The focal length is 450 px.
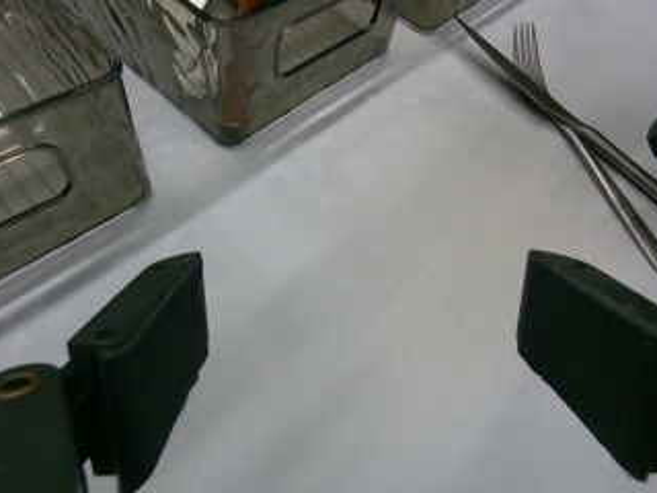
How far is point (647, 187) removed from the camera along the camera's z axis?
0.28 metres

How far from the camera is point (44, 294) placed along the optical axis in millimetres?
194

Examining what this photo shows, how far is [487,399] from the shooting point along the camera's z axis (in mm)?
199

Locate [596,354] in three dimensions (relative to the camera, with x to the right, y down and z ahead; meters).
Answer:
(0.047, 0.019, 0.078)

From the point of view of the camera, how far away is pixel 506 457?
18.7cm

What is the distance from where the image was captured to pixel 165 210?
224 millimetres

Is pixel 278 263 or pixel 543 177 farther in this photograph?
pixel 543 177

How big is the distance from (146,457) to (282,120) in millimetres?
223

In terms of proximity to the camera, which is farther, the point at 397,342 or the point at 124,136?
the point at 397,342

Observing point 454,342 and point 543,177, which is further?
point 543,177

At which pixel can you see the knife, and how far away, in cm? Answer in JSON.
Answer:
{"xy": [612, 159], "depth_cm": 28.3}

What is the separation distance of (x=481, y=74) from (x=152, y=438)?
1.049 feet

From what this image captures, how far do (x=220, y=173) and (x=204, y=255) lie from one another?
5.1 cm

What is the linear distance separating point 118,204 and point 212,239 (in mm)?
46

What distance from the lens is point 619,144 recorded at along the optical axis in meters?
0.30

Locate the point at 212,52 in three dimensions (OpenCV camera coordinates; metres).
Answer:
(-0.051, -0.086, 0.197)

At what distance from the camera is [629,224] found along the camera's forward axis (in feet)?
0.85

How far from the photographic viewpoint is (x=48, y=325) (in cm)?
18.8
